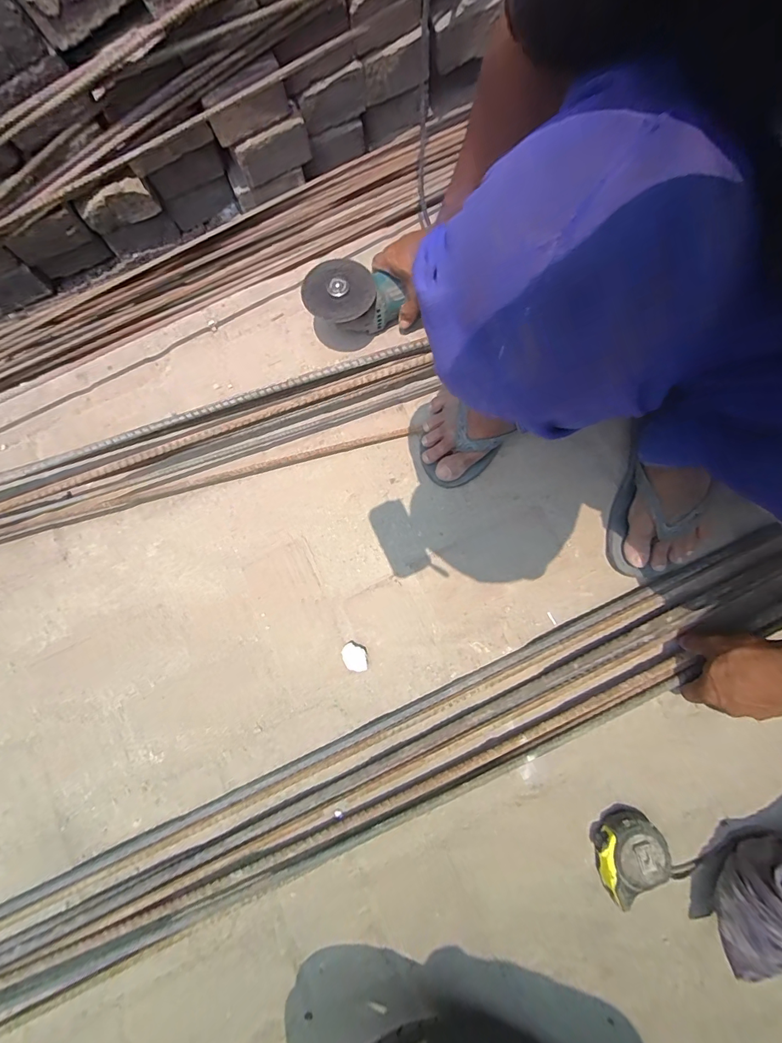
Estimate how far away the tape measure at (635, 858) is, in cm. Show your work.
Edge pixels: (605, 811), (659, 886)
Physical size ≈ 10.6 cm
Apparent size = √((659 - 605)² + (886 - 811)²) = 92 px
Focal length ≈ 430 px
Distance from the camera = focal length × physical size / apparent size = 430 × 10.6 / 92 = 49.5 cm
